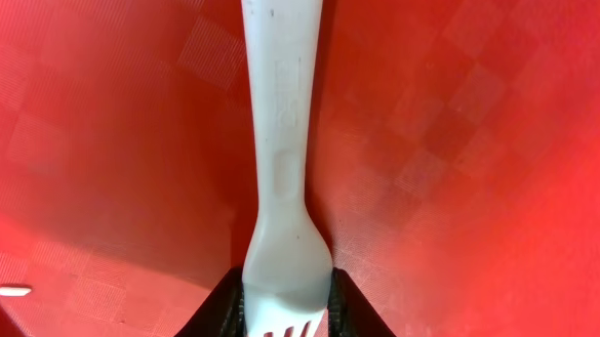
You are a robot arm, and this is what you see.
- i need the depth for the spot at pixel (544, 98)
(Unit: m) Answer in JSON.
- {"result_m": 0.094}
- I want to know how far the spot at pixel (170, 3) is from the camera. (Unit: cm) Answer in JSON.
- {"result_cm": 6.8}
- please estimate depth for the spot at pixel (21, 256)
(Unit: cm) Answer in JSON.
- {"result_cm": 8.2}
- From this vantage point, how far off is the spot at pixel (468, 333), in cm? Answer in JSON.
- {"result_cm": 12.4}
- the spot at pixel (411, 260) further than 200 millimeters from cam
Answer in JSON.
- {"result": false}
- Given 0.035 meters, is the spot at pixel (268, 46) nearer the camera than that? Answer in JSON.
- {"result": false}
